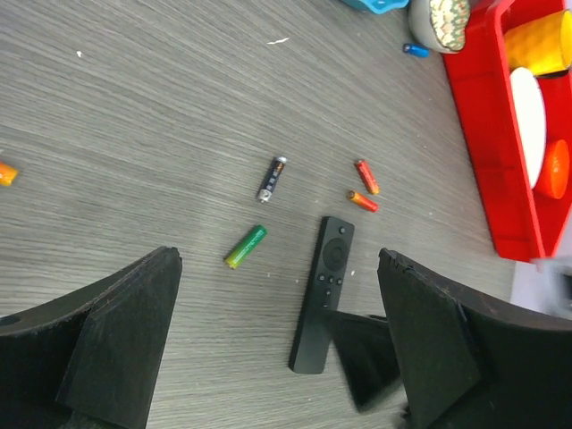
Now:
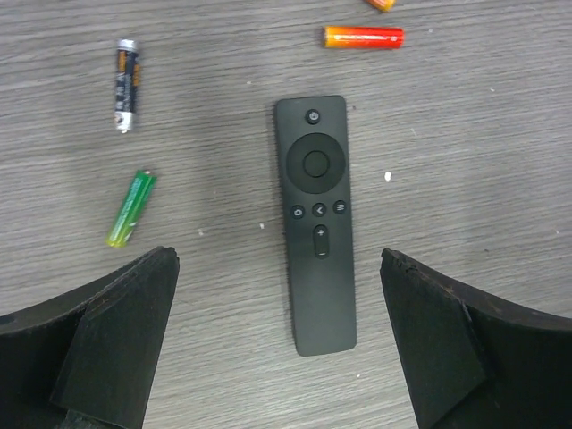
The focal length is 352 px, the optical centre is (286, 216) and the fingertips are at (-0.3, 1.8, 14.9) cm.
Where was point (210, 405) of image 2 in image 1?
[226, 407]
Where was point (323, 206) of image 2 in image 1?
[333, 278]
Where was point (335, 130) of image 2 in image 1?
[348, 240]
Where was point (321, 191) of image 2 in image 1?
[334, 270]
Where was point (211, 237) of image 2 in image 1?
[272, 279]
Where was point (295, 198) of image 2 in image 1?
[322, 270]
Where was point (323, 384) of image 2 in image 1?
[291, 402]
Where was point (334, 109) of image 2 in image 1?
[350, 230]
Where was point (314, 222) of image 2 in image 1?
[326, 285]
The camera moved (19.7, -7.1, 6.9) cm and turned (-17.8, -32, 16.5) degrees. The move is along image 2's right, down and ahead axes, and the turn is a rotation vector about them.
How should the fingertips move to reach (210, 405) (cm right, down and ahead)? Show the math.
In image 1: (226, 407)
Lens distortion: small
Corrected for the turn = (226, 407) rotated by (17.8, 32, -16.5) degrees = (467, 273)
Disparity in x = 467 − 210 = 257 px
Pixels from centre = 467 − 286 = 181 px
Depth = (focal length × move right − pixels from centre × move ahead) / disparity = (352 × 19.7 − 181 × 6.9) / 257 = (6934.4 − 1248.9) / 257 = 5685.5 / 257 = 22.1 cm
Right of the camera ≈ -4.9 cm
Down from the camera ≈ 12.0 cm
From the fingertips = (right, down, depth) − fingertips = (-4.9, 12.0, 22.1) − (-0.3, 1.8, 14.9) = (-4.6, 10.2, 7.2) cm
Between the fingers? no
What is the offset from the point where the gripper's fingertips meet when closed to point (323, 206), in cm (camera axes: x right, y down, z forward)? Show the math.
In image 1: (333, 278)
Lens distortion: small
Corrected for the turn = (333, 278) rotated by (17.8, 32, -16.5) degrees = (580, 112)
Disparity in x = 580 − 323 = 257 px
Pixels from centre = 580 − 286 = 294 px
Depth = (focal length × move right − pixels from centre × move ahead) / disparity = (352 × 19.7 − 294 × 6.9) / 257 = (6934.4 − 2028.6) / 257 = 4905.8 / 257 = 19.1 cm
Right of the camera = (x − centre x) × depth / focal length = (323 − 286) × 19.1 / 352 = 2.0 cm
Down from the camera = (y − centre y) × depth / focal length = (206 − 216) × 19.1 / 352 = -0.5 cm
From the fingertips = (right, down, depth) − fingertips = (2.0, -0.5, 19.1) − (-0.3, 1.8, 14.9) = (2.3, -2.3, 4.2) cm
Between the fingers? no
